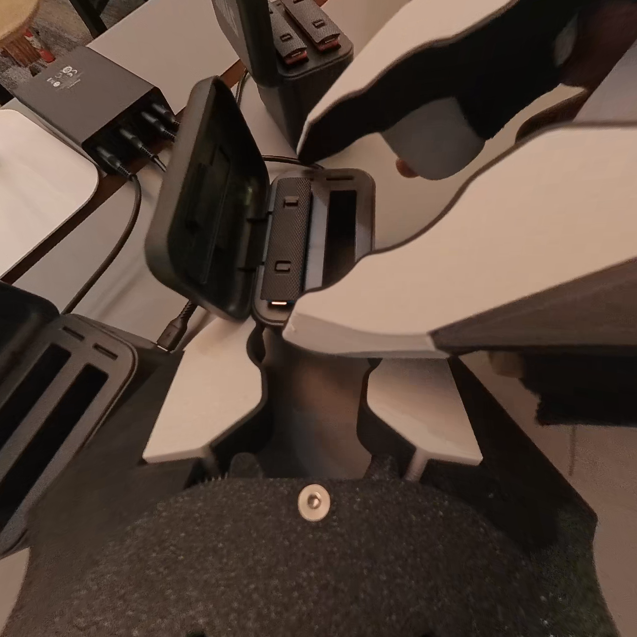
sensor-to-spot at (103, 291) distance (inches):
6.7
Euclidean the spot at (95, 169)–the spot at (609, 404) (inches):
13.1
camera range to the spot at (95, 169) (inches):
7.9
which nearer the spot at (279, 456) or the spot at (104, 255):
spot at (279, 456)
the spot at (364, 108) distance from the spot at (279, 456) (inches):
5.8
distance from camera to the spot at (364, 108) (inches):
3.5
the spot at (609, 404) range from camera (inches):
4.1
